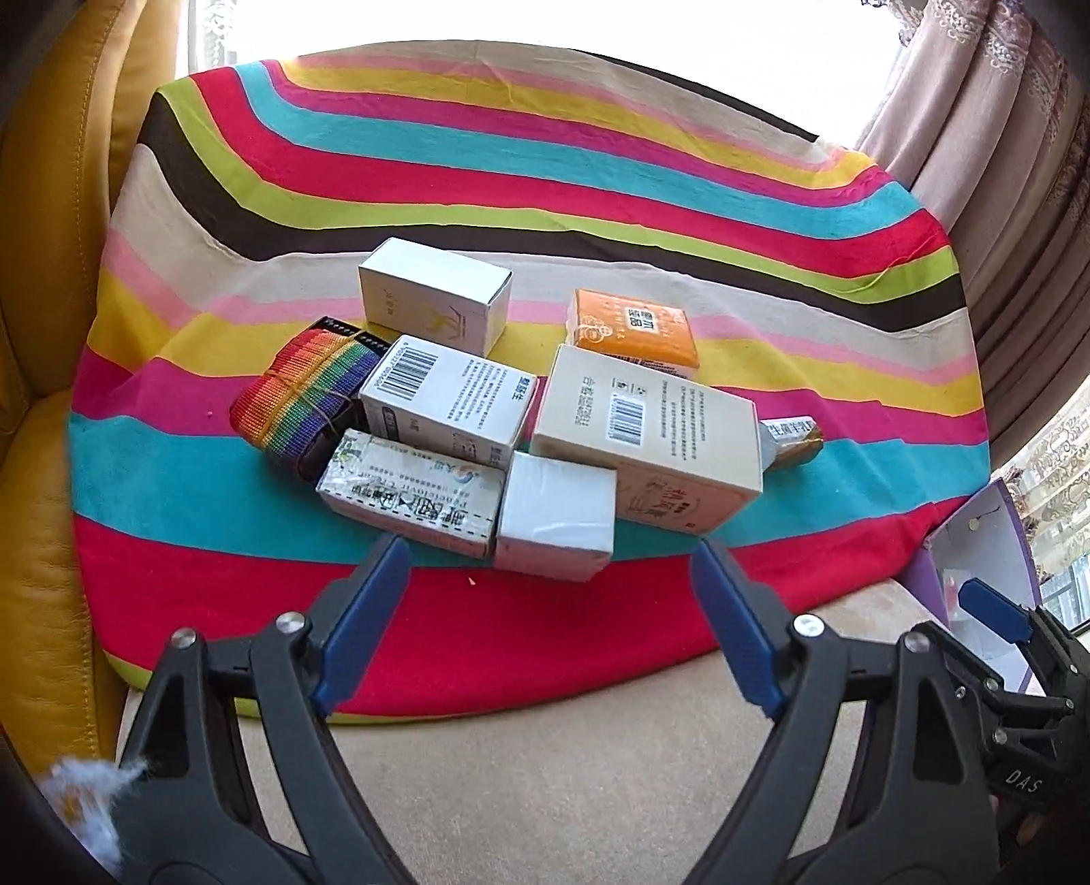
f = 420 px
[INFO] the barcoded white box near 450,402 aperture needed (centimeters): 4.5
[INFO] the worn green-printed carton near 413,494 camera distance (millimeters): 155
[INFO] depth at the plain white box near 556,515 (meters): 0.141
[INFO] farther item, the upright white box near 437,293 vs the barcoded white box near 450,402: upright white box
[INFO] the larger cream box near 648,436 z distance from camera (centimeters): 15.9
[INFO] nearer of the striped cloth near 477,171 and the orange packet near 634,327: orange packet
